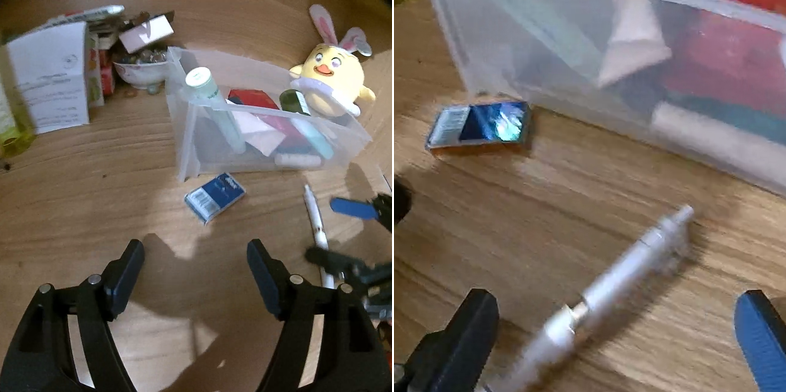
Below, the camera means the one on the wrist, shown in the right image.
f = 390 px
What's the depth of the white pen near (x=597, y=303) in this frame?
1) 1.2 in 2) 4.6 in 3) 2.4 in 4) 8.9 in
2) 4.6 in
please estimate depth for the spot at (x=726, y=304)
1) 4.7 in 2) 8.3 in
1) 4.7 in
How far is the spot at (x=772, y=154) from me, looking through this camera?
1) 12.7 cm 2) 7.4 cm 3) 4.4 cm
1) 12.7 cm
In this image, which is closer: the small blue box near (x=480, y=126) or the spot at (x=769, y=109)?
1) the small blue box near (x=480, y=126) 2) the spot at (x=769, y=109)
2) the spot at (x=769, y=109)
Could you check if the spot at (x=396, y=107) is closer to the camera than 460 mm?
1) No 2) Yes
2) Yes
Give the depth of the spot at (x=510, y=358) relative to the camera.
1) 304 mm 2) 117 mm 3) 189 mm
2) 117 mm
